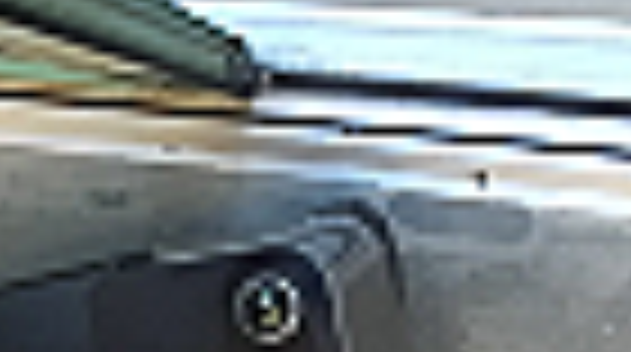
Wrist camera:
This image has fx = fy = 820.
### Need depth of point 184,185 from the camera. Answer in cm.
99.7

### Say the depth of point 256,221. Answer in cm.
95.9

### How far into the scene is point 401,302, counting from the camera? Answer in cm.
82.9

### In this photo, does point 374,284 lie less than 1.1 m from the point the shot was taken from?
yes

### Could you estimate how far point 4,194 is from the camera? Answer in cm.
107.6

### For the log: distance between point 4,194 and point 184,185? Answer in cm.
24.9

